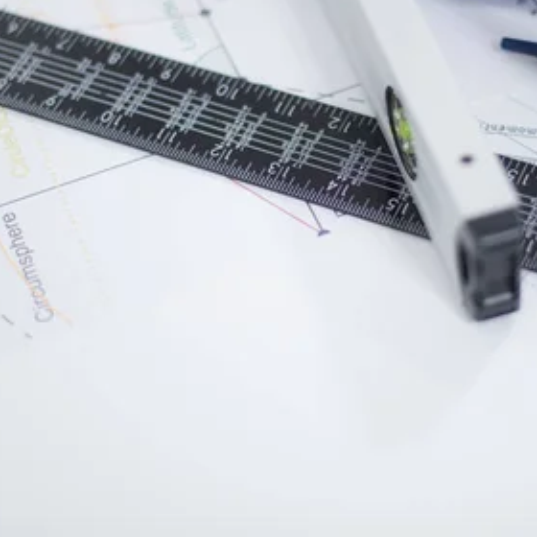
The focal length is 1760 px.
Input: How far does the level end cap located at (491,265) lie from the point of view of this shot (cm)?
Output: 73.0 centimetres
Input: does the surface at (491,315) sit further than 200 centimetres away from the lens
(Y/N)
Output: N
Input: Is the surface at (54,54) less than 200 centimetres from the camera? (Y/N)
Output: Y
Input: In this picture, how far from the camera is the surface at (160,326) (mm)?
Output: 765 millimetres
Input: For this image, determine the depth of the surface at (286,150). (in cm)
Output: 80.8 centimetres
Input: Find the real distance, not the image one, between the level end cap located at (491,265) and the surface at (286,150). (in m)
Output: 0.127 metres
